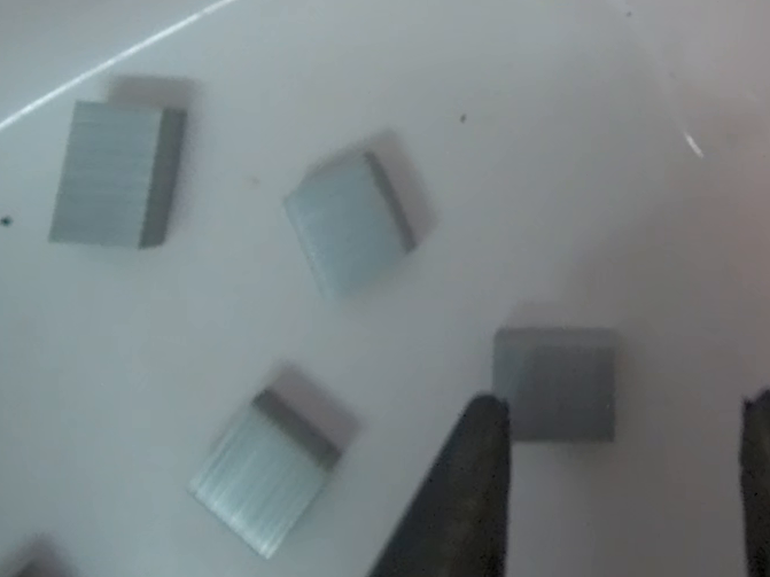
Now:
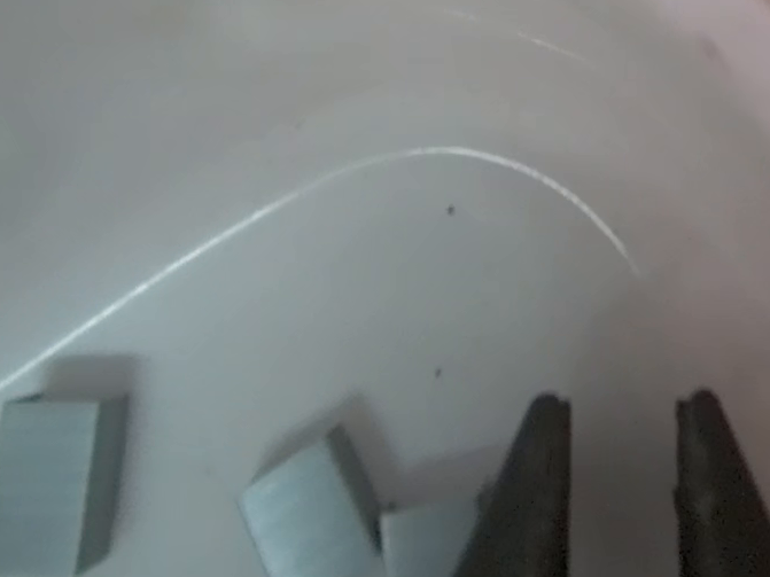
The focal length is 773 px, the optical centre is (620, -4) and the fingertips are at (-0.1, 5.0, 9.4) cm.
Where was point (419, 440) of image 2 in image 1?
[444, 180]
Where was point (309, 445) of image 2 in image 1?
[348, 162]
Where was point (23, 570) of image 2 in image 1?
[93, 240]
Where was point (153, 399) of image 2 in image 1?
[205, 118]
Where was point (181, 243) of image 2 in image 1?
out of view
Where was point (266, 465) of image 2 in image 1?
[308, 178]
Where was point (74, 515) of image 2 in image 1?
[139, 200]
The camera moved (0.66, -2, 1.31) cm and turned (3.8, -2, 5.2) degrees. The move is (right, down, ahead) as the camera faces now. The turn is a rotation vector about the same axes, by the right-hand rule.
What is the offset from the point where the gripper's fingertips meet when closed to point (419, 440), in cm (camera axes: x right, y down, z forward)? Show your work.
Same point in image 1: (444, 180)
Lens distortion: small
Without the rotation = (444, 180) rotated by (-3.8, 2, -5.2) degrees = (489, 248)
Shift in y = 248 − 440 = -192 px
Pixels from centre = 248 − (-4) = 252 px
Depth = (focal length × move down − pixels from centre × move ahead) ÷ shift = (773 × (-2) − 252 × 1.31) ÷ (-192) = (-1546 − 330.12) ÷ (-192) = -1876.12 ÷ (-192) = 9.8 cm
Right of the camera ≈ -2.6 cm
Down from the camera ≈ 5.3 cm
From the fingertips = (right, down, depth) − fingertips = (-2.6, 5.3, 9.8) − (-0.1, 5.0, 9.4) = (-2.5, 0.3, 0.4) cm
Between the fingers? maybe
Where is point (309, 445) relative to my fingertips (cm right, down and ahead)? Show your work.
Same point in image 1: (348, 162)
Lens distortion: small
Without the rotation = (348, 162) rotated by (-3.8, 2, -5.2) degrees = (392, 237)
Shift in y = 237 − 445 = -208 px
Pixels from centre = 237 − (-4) = 241 px
Depth = (focal length × move down − pixels from centre × move ahead) ÷ shift = (773 × (-2) − 241 × 1.31) ÷ (-208) = (-1546 − 315.71) ÷ (-208) = -1861.71 ÷ (-208) = 9.0 cm
Right of the camera ≈ -3.6 cm
Down from the camera ≈ 4.9 cm
From the fingertips = (right, down, depth) − fingertips = (-3.6, 4.9, 9.0) − (-0.1, 5.0, 9.4) = (-3.5, -0.1, -0.4) cm
Between the fingers? maybe
